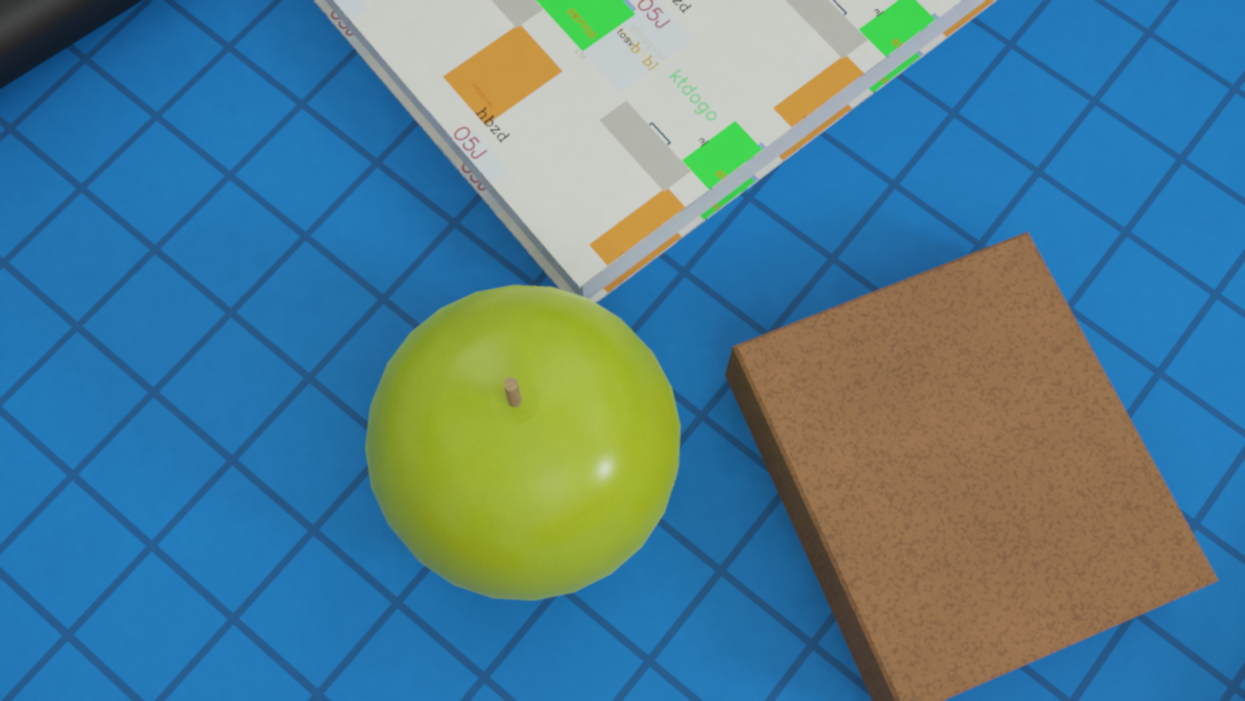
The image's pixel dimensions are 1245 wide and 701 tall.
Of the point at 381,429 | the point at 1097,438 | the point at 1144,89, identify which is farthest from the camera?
the point at 1144,89

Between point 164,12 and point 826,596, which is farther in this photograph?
point 164,12

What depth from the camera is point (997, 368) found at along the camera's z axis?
284 millimetres

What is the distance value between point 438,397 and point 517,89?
93mm

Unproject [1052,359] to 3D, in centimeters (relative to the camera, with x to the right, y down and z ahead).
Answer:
(9.1, 0.2, 28.5)

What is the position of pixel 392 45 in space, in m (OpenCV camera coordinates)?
(-0.053, -0.071, 0.313)

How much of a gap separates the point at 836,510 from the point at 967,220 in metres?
0.086

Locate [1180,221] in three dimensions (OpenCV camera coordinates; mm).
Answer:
(132, -30, 319)

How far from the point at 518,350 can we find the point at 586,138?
7.5cm

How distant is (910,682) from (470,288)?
0.428 feet

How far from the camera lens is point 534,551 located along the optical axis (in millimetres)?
246

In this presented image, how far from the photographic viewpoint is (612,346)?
0.255 metres

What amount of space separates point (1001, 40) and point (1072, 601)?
143 millimetres

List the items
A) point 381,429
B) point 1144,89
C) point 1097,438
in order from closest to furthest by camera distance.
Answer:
point 381,429 < point 1097,438 < point 1144,89

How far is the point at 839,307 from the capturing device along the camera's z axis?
0.288 metres

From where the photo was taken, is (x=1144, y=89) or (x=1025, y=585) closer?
(x=1025, y=585)

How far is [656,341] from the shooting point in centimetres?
30.9

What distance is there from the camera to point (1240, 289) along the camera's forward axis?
1.029 ft

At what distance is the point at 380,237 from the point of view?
1.038ft

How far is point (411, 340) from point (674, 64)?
3.83 inches

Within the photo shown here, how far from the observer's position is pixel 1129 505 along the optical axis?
0.275 meters

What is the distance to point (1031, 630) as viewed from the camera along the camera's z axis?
267 mm
